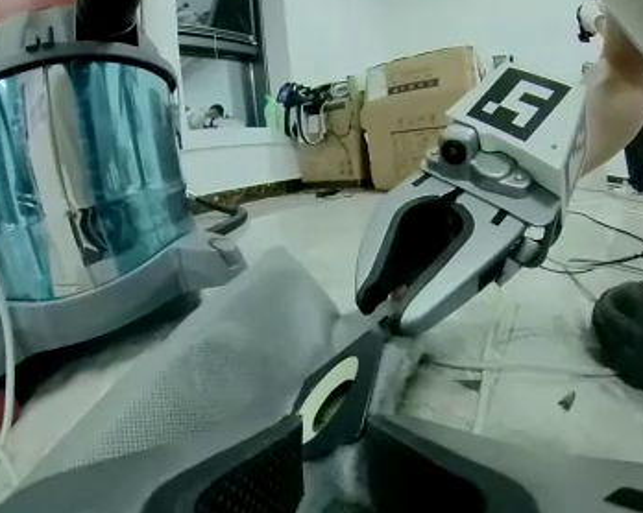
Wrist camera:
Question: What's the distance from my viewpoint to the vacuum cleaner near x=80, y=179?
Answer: 0.221 m.

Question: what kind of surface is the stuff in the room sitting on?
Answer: a pale tiled floor

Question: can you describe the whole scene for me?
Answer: a gripper in the foreground and another one with a black and white marker on top meet at a dark tab on a piece of grey fabric. on the left there's a machine with a see-through bluish tank. cardboard boxes sit against the white wall at the back, and cables run across the floor on the right.

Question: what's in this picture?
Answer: two grippers are working on a grey fabric piece with a dark tab that has an oval hole in it, next to a machine with a clear blue tank.

